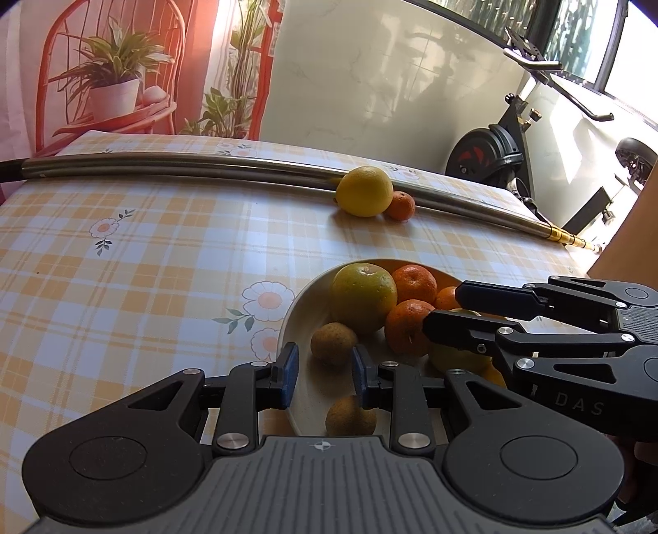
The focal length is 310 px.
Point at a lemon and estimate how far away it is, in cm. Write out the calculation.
Location: (364, 192)
Opposite edges: (341, 179), (390, 203)
Size in pixels = sqrt((390 - 341)^2 + (203 - 179)^2) = 55 px
True size ≈ 5.8 cm
Distance = focal length * true size / size in pixels = 310 * 5.8 / 55 = 32.7 cm
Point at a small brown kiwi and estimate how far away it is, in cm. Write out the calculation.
Location: (332, 341)
Opposite edges: (324, 362), (342, 324)
Size in pixels = sqrt((342 - 324)^2 + (362 - 324)^2) = 42 px
True size ≈ 2.4 cm
Distance = focal length * true size / size in pixels = 310 * 2.4 / 42 = 17.7 cm
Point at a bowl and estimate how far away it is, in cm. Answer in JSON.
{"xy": [320, 386], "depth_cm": 16.5}
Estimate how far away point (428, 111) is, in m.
1.330
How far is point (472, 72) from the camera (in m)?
1.169
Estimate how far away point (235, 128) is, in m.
0.991
